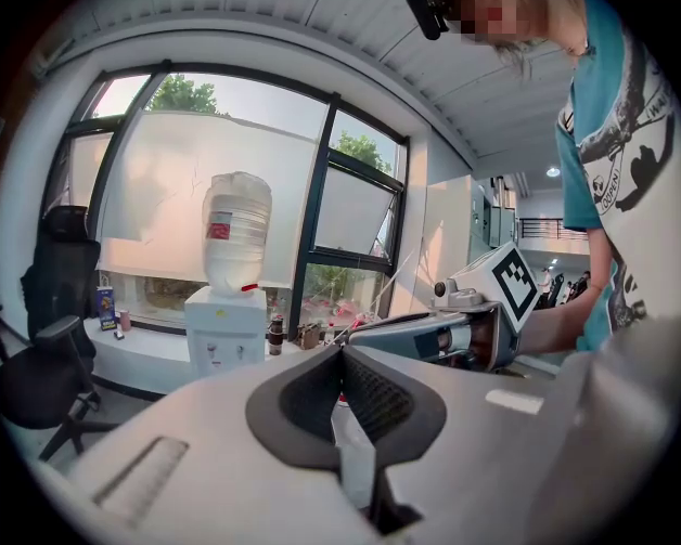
Comparing how far the surface at (402, 346) and the surface at (320, 133) are from the camera, the nearer is the surface at (402, 346).
When the surface at (268, 166) and the surface at (410, 284) are compared by distance to the camera, the closer is the surface at (268, 166).
Relative to the camera, the surface at (403, 128) is deeper than the surface at (262, 334) by 31.6 in.
